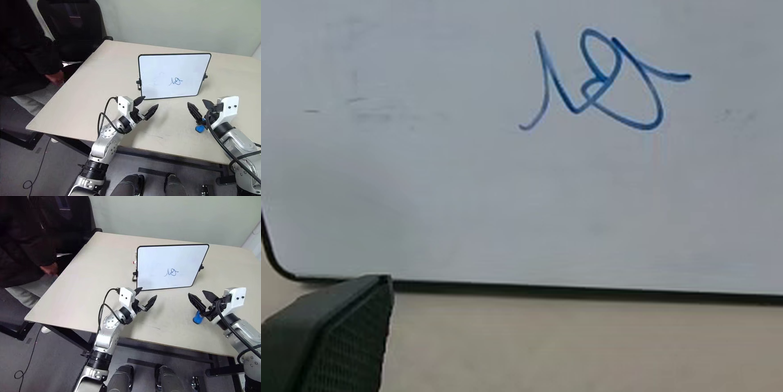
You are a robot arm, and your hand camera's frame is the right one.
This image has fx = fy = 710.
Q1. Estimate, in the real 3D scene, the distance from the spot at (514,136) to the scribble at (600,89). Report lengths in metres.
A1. They're about 0.036 m apart.

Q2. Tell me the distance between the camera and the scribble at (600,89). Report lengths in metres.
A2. Its depth is about 0.248 m.

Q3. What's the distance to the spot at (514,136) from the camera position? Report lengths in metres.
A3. 0.262 m or so.

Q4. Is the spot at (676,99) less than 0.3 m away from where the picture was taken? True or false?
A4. true

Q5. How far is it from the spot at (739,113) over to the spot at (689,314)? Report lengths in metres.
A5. That's roughly 0.080 m.

